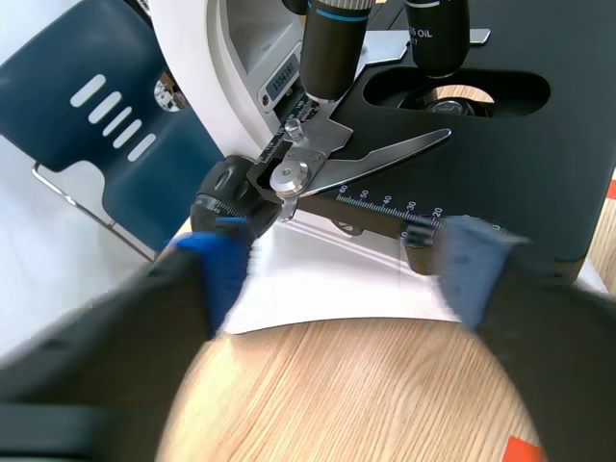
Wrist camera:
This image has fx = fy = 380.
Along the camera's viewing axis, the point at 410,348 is 28.6 cm out.
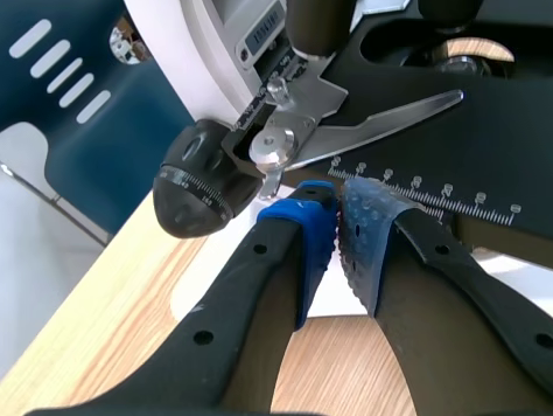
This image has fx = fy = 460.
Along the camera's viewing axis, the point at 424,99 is 15.7 cm out.
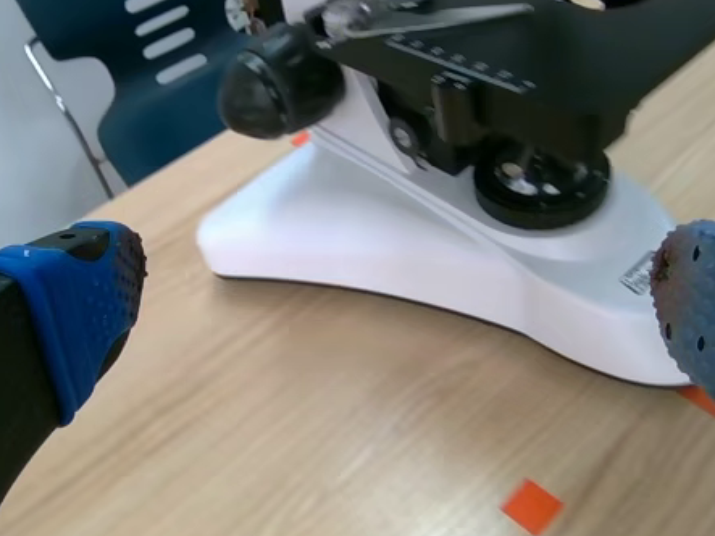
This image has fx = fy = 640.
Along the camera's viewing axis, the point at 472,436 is 31.0 cm out.
